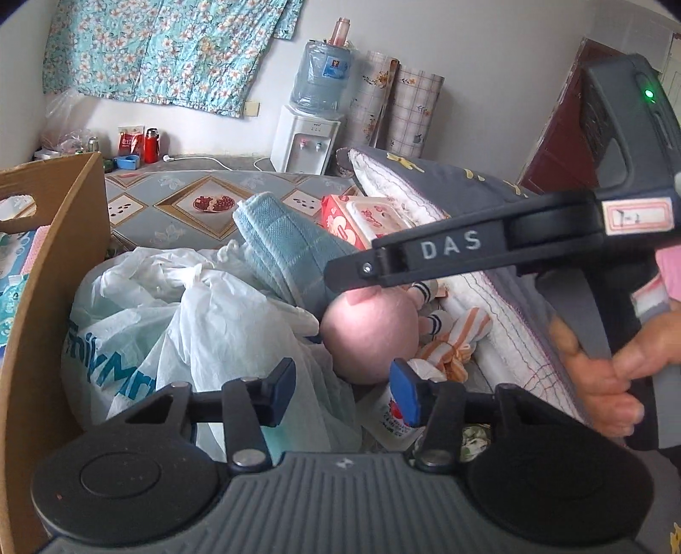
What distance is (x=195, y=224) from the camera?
0.39 metres

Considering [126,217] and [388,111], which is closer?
[126,217]

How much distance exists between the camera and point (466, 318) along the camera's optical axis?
31.7cm

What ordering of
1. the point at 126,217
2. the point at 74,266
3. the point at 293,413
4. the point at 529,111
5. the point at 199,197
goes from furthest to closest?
the point at 529,111 → the point at 199,197 → the point at 126,217 → the point at 74,266 → the point at 293,413

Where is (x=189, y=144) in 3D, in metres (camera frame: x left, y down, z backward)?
(0.884, -0.836, -1.519)

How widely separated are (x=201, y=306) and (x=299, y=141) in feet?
5.15

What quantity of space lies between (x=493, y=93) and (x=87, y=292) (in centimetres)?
255.0

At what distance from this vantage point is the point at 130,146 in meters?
1.33

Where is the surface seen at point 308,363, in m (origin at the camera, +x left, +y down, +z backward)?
(0.022, 0.043, -0.190)

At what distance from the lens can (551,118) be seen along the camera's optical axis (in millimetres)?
2125

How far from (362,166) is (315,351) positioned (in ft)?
1.45

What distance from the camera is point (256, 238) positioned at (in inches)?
8.85

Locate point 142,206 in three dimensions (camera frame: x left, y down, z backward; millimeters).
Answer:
(291, -123, -380)

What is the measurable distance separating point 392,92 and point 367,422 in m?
1.83

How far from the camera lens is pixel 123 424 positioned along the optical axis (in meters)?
0.06

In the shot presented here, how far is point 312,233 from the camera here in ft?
0.82

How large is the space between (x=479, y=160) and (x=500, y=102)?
0.52m

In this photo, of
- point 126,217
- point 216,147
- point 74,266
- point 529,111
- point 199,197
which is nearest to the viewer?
point 74,266

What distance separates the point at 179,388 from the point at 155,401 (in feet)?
0.03

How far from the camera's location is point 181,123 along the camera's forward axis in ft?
4.63

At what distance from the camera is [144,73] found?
1.11 meters

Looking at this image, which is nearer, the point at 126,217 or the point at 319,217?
the point at 126,217
